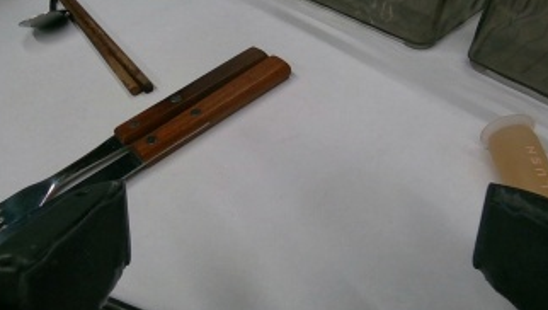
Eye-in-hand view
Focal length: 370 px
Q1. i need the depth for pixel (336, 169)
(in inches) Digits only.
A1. 6.8

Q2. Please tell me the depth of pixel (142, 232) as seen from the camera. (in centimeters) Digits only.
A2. 16.0

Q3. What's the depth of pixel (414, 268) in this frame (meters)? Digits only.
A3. 0.138

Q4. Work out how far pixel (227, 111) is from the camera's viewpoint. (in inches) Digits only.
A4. 7.8

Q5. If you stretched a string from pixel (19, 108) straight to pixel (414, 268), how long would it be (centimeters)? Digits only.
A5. 24.5

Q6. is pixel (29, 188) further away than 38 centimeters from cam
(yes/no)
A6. no

